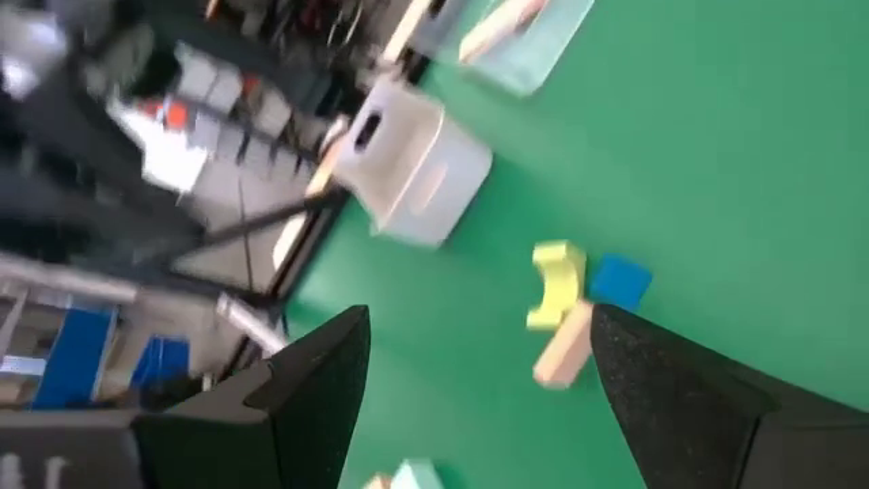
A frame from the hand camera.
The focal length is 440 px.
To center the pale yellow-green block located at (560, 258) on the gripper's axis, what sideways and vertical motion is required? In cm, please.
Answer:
7.8 cm right / 6.3 cm down
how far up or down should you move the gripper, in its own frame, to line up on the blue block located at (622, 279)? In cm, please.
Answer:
6.6 cm down
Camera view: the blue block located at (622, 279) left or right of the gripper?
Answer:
right
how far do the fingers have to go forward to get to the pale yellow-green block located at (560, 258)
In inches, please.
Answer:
7.7 in
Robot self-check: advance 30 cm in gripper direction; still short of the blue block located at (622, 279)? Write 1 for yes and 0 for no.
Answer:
0
